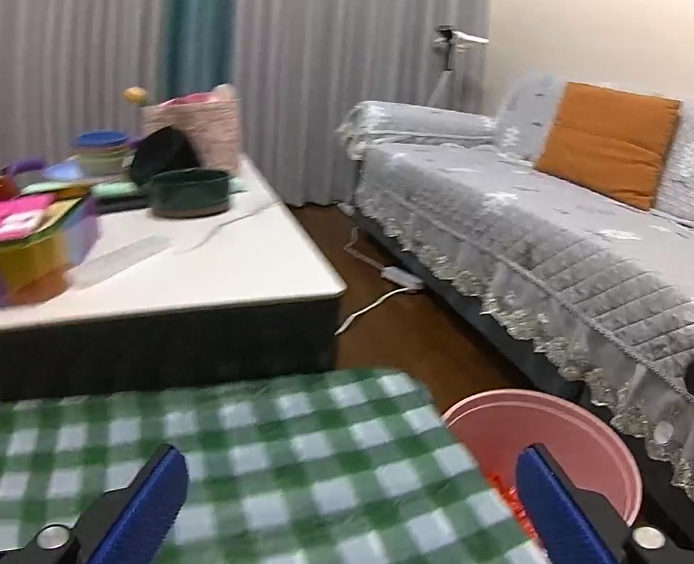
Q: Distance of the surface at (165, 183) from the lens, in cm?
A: 65.6
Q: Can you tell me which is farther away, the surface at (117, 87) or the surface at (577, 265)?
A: surface at (117, 87)
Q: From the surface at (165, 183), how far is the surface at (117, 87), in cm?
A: 158.8
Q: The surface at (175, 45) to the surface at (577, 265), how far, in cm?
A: 194.1
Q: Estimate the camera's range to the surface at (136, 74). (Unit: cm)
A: 176.9
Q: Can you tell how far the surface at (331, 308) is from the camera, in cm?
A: 44.1
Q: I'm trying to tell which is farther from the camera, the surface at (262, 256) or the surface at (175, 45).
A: surface at (175, 45)
